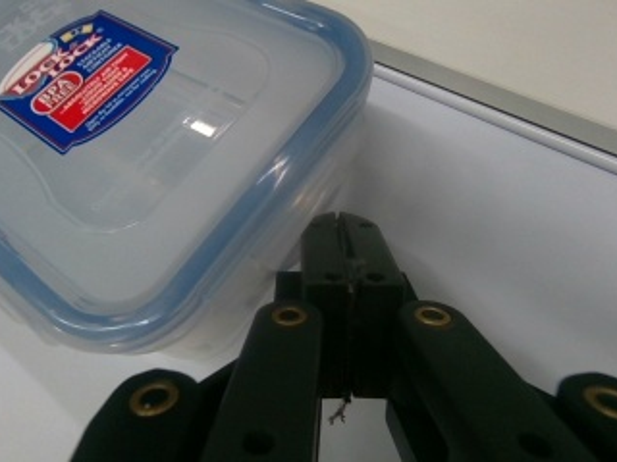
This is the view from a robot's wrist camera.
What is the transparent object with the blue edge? A lidded plastic container
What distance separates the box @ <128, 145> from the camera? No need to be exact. Roughly 4 in
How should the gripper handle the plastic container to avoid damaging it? Grasp it gently by its sides, without squeezing hard enough to bend the walls or loosen the lid.
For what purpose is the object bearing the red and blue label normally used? Storing food
